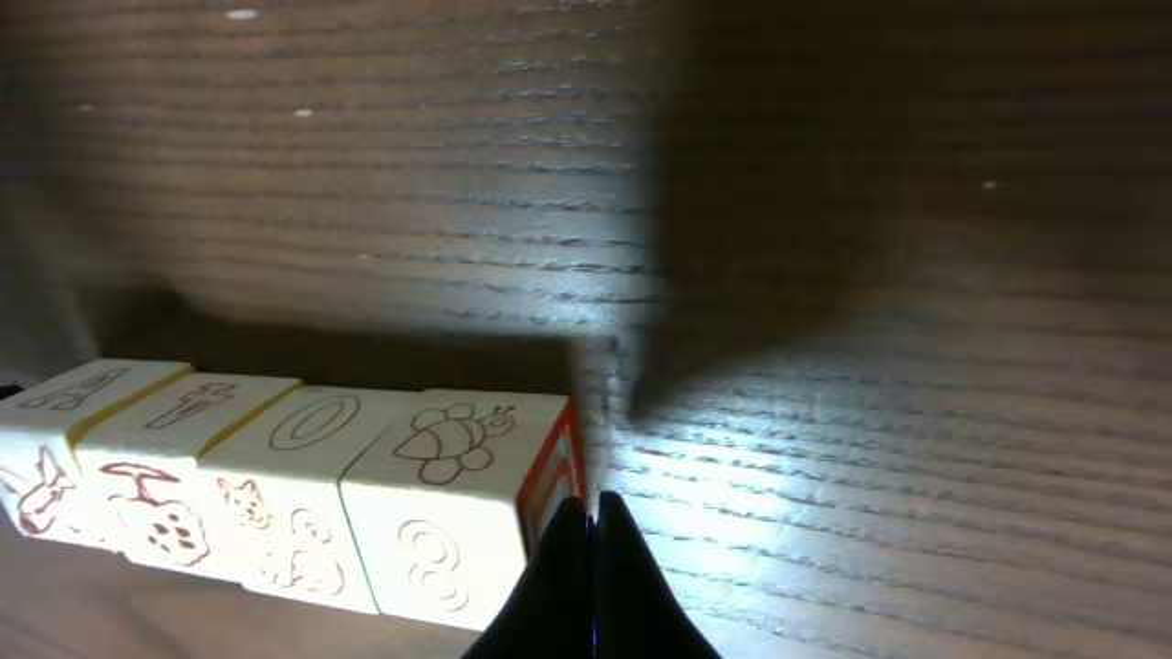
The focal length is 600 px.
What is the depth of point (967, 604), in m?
0.10
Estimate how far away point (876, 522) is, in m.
0.10
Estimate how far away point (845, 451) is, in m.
0.10
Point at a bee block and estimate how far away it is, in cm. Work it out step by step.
Pixel: (469, 469)
Endpoints: (457, 624), (468, 392)
Span in pixels = √((468 - 457)² + (624 - 392)²) = 232 px
Real span ≈ 3.9 cm
Distance = focal length · real span / span in pixels = 600 · 3.9 / 232 = 10.1 cm
